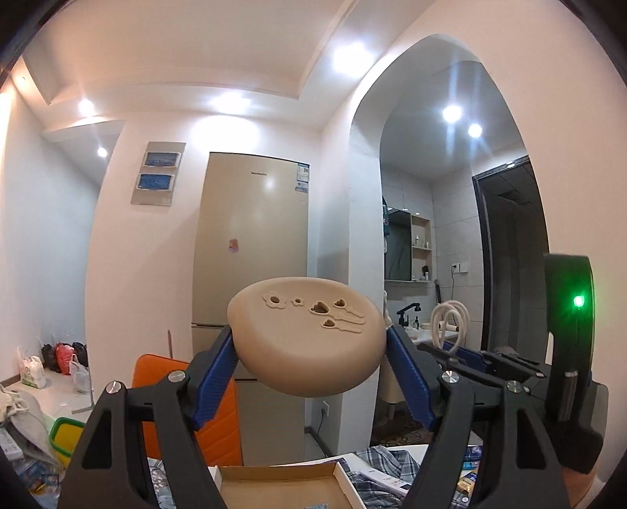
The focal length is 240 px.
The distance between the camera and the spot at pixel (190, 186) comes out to 4.7 ft.
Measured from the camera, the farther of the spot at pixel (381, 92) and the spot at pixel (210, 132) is the spot at pixel (210, 132).
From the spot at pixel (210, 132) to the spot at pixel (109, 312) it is 4.9 ft.
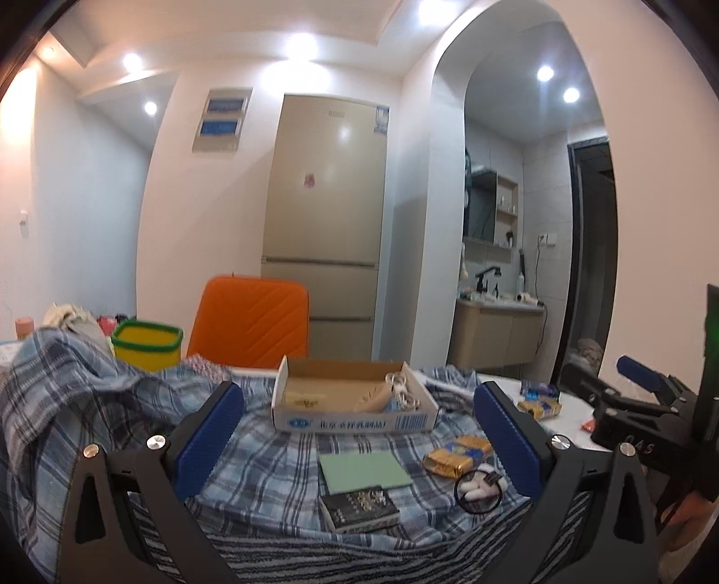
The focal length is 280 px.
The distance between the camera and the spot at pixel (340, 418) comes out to 1.2 ft.
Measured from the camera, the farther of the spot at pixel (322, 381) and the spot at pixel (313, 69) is the spot at pixel (313, 69).
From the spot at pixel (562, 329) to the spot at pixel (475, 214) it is 3.6 ft.
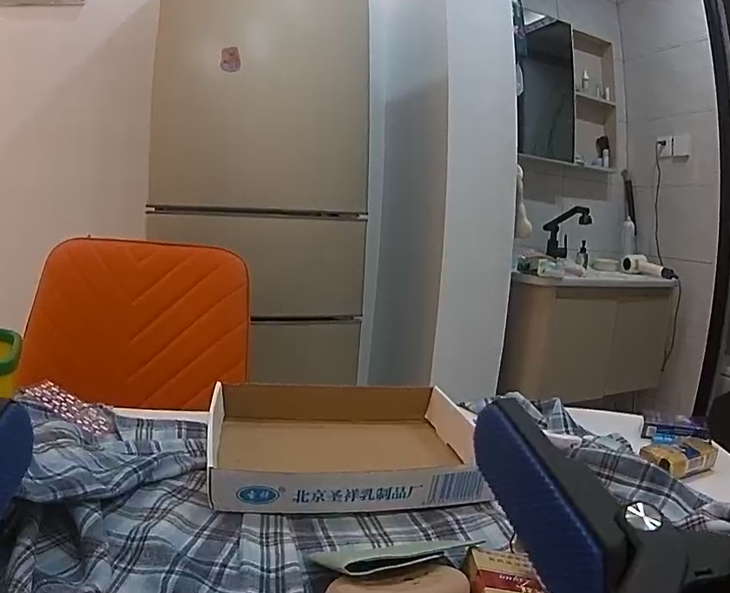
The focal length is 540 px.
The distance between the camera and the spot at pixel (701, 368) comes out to 6.0 ft.
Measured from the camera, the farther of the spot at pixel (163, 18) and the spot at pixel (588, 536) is the spot at pixel (163, 18).
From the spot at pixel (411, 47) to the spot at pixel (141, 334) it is 4.3 ft.
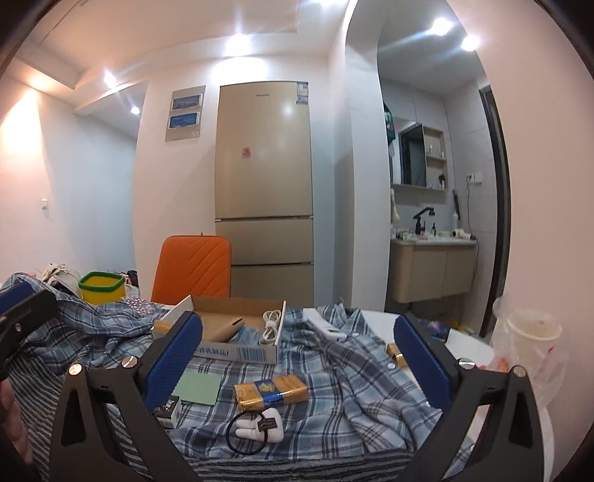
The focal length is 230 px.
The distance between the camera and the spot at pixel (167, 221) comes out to 5.3 ft.
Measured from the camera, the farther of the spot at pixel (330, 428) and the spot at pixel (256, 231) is the spot at pixel (256, 231).
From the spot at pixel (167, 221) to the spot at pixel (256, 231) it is 3.1 ft.
